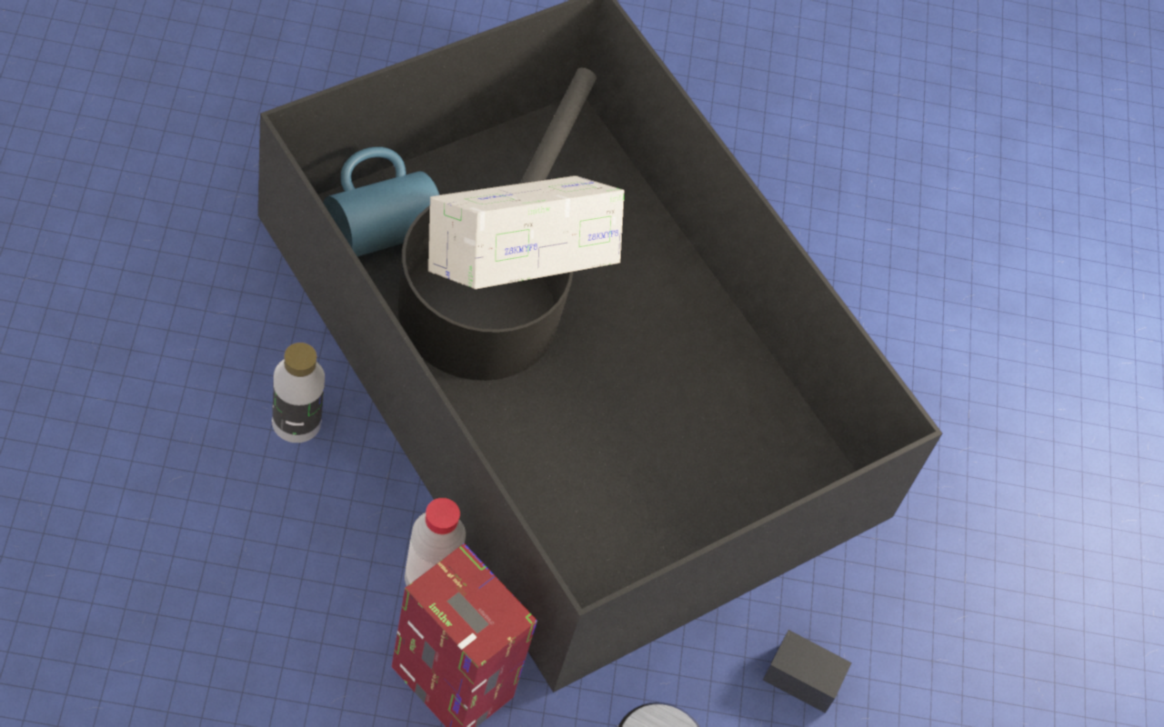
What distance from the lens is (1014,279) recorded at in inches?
87.59

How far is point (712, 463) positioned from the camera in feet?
6.70

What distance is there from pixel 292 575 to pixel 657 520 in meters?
0.36

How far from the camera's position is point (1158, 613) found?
6.662ft

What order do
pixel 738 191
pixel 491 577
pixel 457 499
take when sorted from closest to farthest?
pixel 491 577 → pixel 457 499 → pixel 738 191

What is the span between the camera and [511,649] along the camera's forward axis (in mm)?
1748

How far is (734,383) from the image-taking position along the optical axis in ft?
6.88

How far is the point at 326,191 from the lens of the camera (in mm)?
2148

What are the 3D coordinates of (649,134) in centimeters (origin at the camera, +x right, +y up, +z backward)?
(7.2, 24.3, -216.7)

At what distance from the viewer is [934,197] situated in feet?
7.44

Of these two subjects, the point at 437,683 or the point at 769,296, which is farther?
the point at 769,296

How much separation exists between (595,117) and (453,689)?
0.74 m

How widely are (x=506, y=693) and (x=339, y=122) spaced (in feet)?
1.99

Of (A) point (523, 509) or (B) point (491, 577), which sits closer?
(B) point (491, 577)

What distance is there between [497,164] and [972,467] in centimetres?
59.5

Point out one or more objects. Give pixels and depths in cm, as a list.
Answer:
- bottle [297, 394]: 191.6 cm

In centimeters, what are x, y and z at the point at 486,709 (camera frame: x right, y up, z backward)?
(-8.6, -31.1, -184.1)

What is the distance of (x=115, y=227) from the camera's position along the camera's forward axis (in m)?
2.09
